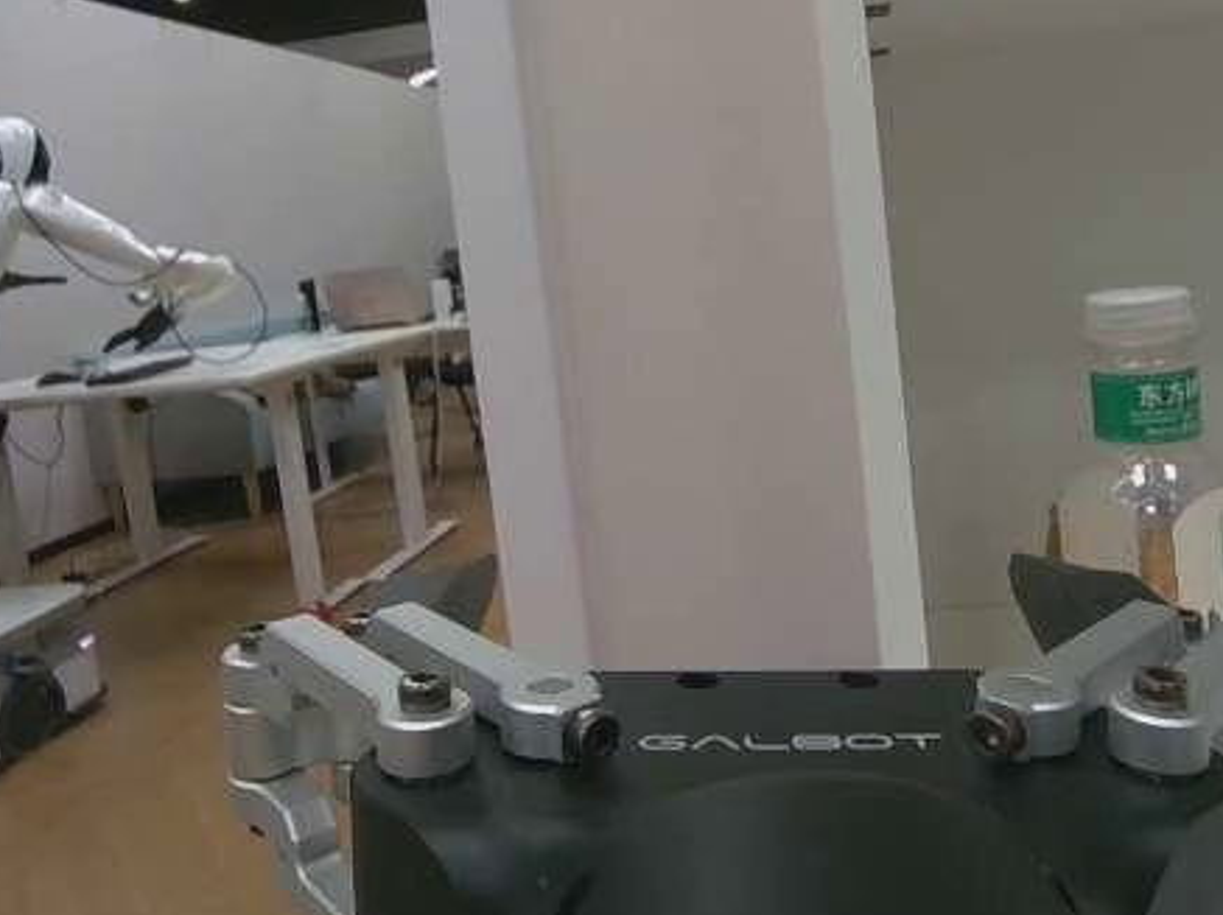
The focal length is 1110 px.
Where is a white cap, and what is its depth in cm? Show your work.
Position in the image: (1151, 314)
Edges: (1087, 314), (1193, 314)
Apparent span = 1193 - 1087 = 106 px
Physical span ~ 3.9 cm
Depth = focal length * physical span / apparent span = 1110 * 3.9 / 106 = 40.8 cm
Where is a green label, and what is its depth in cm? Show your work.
Position in the image: (1137, 407)
Edges: (1095, 409), (1199, 406)
Apparent span = sqrt((1199 - 1095)**2 + (409 - 406)**2) = 104 px
Physical span ~ 3.8 cm
Depth = focal length * physical span / apparent span = 1110 * 3.8 / 104 = 40.6 cm
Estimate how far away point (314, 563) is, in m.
3.056
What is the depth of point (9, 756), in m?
2.349
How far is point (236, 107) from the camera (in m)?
5.255
